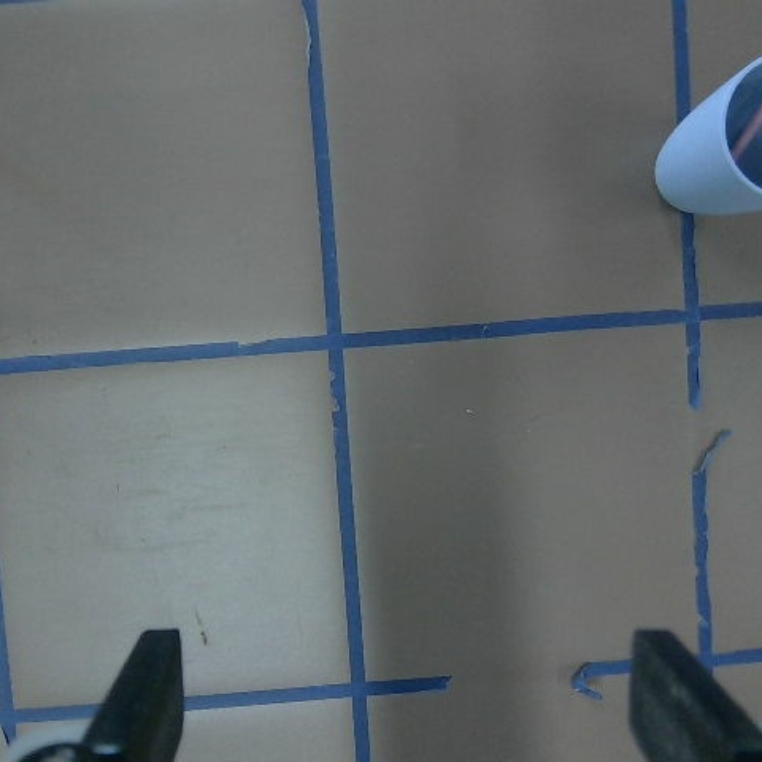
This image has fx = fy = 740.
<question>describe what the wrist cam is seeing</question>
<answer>The camera looks down on a plain grey-brown surface marked into a grid with blue tape, some of it broken or peeling. A pale cup lies on its side at the upper right. Dark, blurry gripper fingers show at the bottom left and bottom right.</answer>
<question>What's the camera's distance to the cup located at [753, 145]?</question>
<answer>Around 46.4 cm.</answer>
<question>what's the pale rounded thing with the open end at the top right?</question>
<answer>It looks like a cup tipped on its side.</answer>
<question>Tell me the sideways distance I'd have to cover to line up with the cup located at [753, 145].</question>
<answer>24.4 cm to the right.</answer>
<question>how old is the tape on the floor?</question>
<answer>Can't tell from a photo.</answer>
